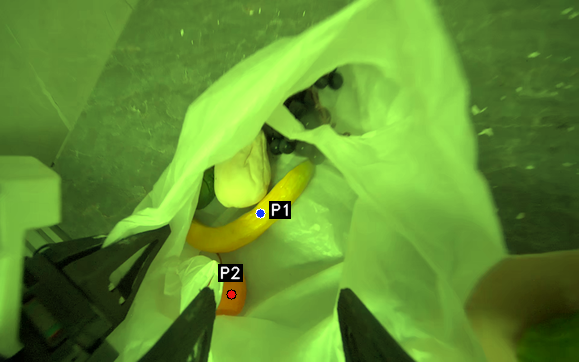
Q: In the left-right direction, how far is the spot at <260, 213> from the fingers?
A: left by 0.7 inches
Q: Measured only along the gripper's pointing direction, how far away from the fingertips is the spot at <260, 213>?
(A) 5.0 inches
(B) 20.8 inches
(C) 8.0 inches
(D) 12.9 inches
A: A
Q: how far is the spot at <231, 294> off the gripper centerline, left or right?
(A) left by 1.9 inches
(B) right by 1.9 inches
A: A
